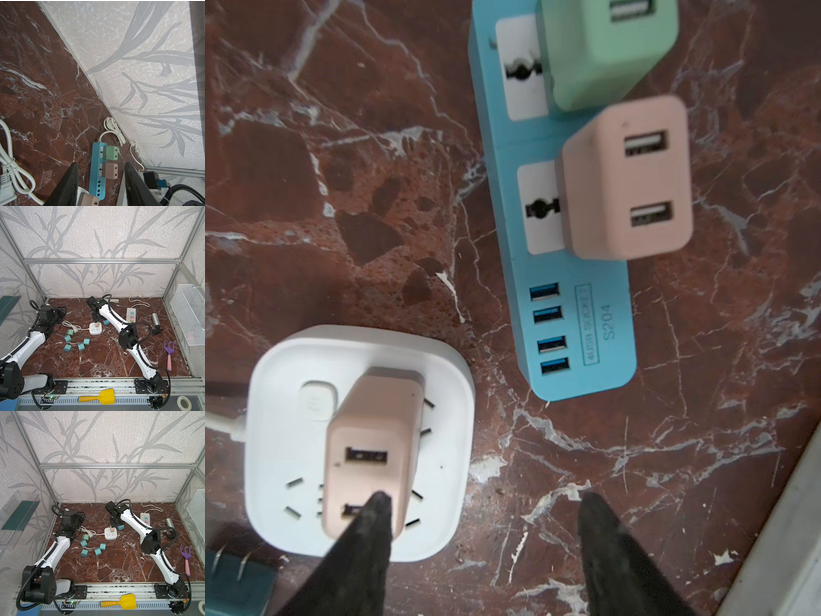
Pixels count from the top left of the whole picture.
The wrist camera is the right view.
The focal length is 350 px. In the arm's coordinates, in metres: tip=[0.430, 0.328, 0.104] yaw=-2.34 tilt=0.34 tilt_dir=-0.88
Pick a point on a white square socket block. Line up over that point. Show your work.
White square socket block: at (448, 383)
Spot straight below the gripper: (471, 411)
Error right in the picture ≈ -0.010 m
Error up in the picture ≈ 0.013 m
Picture right, in the arm's axes = (cos(yaw), sin(yaw)) = (cos(-2.34), sin(-2.34)) = (-0.696, -0.718)
Picture up, in the arm's axes = (-sin(yaw), cos(yaw)) = (0.718, -0.696)
Move = error right * picture right + error up * picture up = -0.010 * (-0.696, -0.718) + 0.013 * (0.718, -0.696) = (0.016, -0.002) m
New position = tip + move = (0.430, 0.328) + (0.016, -0.002) = (0.446, 0.326) m
Distance to move = sqrt(0.016^2 + (-0.002)^2) = 0.016 m
Lined up before the move (within 0.02 m)? 0.016 < 0.02, so yes
